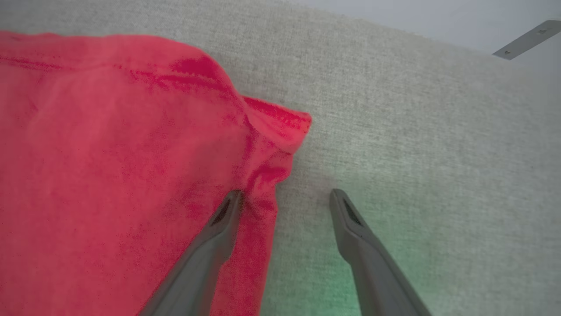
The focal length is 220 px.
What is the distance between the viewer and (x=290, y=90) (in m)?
0.136

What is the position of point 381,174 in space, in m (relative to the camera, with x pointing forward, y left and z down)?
(0.130, -0.062, 0.010)

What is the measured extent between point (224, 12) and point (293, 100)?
0.080 meters

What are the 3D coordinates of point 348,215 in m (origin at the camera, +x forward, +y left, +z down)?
(0.089, -0.028, 0.024)

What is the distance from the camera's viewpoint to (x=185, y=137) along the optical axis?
0.362ft

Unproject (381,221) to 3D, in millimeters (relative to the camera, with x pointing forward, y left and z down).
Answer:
(123, -58, 37)

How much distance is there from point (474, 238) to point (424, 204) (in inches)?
1.60

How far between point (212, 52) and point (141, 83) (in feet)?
0.157

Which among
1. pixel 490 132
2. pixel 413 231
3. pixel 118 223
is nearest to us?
pixel 118 223

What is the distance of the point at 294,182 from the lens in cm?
12.2

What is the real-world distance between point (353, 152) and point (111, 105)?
13.5cm

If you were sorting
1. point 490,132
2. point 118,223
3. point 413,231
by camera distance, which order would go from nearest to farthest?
point 118,223 < point 413,231 < point 490,132

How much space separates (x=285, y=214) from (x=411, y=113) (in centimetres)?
10.7

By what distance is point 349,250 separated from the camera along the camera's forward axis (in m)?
0.082

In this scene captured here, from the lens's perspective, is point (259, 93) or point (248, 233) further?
point (259, 93)

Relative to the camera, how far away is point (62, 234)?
0.313 ft

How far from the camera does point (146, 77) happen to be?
0.112 meters

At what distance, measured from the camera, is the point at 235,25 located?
5.63 inches

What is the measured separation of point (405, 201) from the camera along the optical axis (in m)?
0.128

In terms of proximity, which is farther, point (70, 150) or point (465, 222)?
point (465, 222)

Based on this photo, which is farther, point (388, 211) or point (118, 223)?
point (388, 211)

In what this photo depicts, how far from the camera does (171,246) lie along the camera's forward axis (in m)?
0.099
